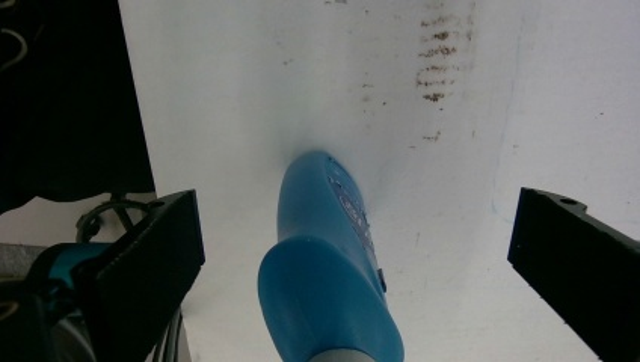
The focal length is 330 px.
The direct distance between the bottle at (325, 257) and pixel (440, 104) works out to 18.6cm.
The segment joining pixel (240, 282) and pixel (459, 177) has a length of 23.1cm.
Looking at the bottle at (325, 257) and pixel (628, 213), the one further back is pixel (628, 213).
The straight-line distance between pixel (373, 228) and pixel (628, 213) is 23.6cm.
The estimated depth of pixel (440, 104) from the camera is 26.6cm.
